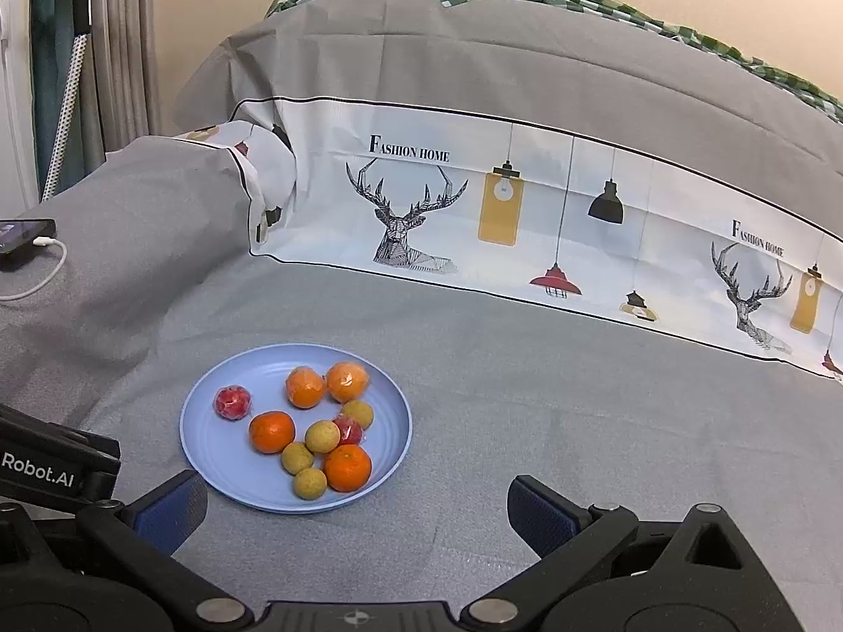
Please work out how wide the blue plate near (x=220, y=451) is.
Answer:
19.7 cm.
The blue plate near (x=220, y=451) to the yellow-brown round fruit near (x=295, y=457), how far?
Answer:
7.1 cm.
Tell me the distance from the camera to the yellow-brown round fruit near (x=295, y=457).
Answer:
35.7 cm.
